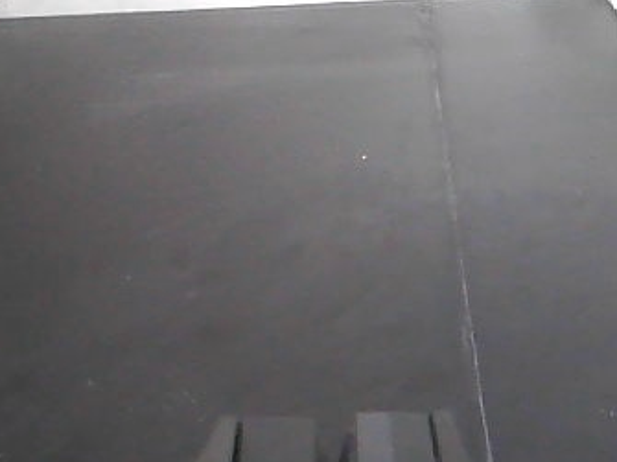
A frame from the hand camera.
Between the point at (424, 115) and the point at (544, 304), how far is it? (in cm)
22.2 centimetres.
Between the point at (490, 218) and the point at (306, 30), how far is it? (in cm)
35.2 centimetres.
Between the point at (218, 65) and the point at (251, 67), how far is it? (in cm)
2.7 centimetres.
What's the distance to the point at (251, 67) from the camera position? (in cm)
70.2 centimetres.
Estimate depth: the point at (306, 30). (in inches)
30.3 inches.
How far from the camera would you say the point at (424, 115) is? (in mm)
593 millimetres.
